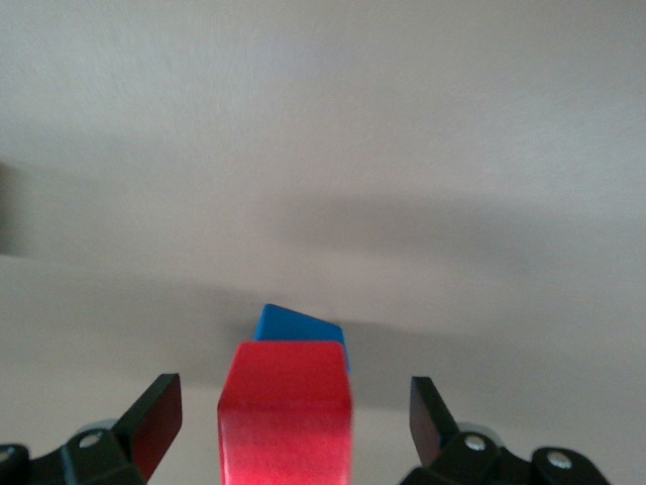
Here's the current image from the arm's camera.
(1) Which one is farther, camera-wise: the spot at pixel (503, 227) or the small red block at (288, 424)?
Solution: the spot at pixel (503, 227)
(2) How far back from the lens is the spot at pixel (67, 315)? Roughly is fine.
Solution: approx. 234 mm
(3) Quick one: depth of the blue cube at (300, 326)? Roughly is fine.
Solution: approx. 228 mm
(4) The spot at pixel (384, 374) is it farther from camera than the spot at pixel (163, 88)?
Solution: yes
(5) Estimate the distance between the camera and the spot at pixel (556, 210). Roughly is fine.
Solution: approx. 228 mm
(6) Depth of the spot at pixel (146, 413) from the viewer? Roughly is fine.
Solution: approx. 121 mm
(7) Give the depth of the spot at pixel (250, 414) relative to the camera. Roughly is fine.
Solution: approx. 151 mm
